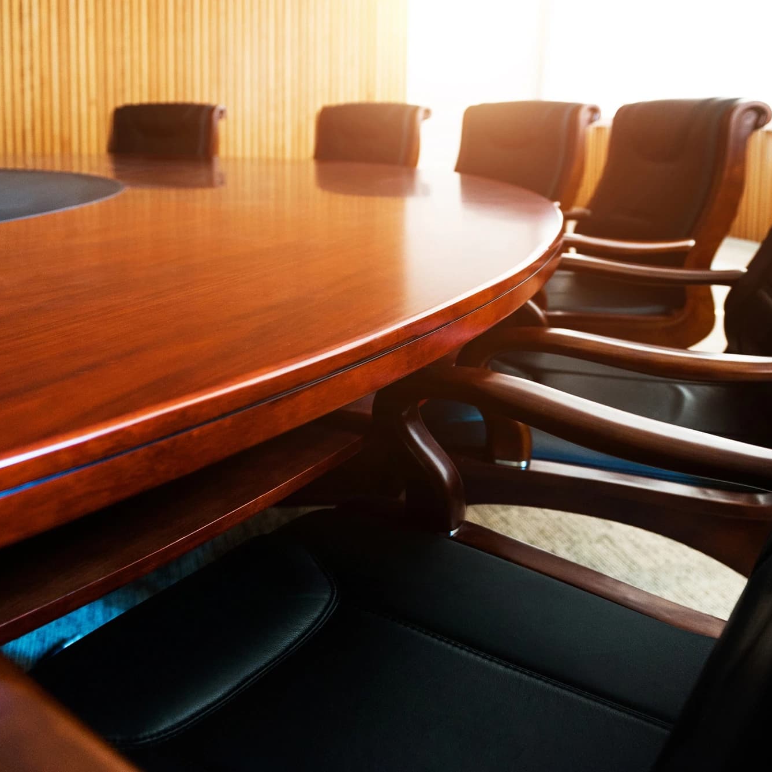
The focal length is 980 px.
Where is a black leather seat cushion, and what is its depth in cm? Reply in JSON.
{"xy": [375, 661], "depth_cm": 75.9}
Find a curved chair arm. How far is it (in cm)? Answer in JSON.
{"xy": [572, 430], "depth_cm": 81.6}
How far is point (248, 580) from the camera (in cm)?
85.5
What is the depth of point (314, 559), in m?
0.89
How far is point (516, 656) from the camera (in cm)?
76.8
